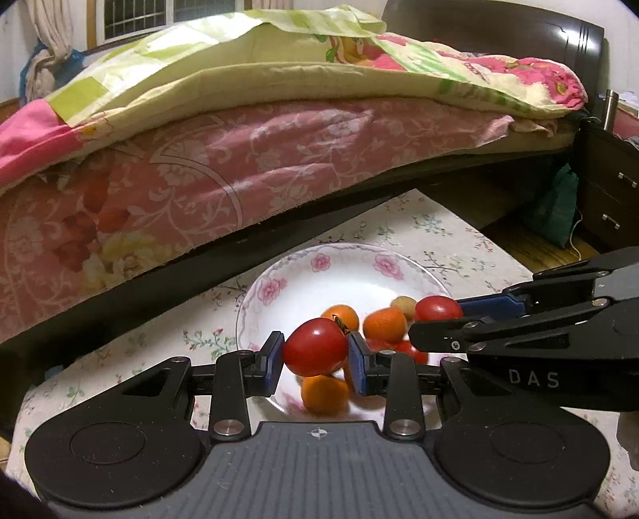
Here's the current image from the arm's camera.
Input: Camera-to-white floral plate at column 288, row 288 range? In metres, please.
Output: 0.272
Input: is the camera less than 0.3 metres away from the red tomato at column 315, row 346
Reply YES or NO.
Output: YES
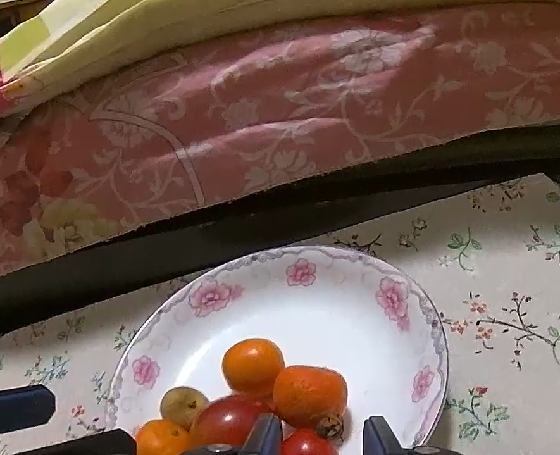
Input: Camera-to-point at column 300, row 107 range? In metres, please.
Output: 0.291
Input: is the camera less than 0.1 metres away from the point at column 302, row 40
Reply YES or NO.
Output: NO
